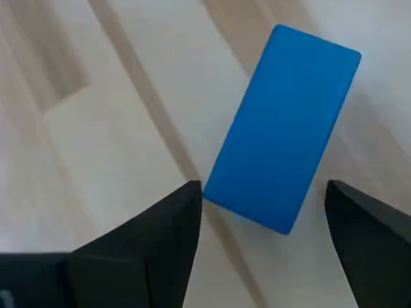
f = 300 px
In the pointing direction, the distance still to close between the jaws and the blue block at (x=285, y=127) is 7 millimeters.
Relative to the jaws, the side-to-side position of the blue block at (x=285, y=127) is 6 millimeters to the right.
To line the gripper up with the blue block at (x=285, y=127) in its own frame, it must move 23 millimeters up.
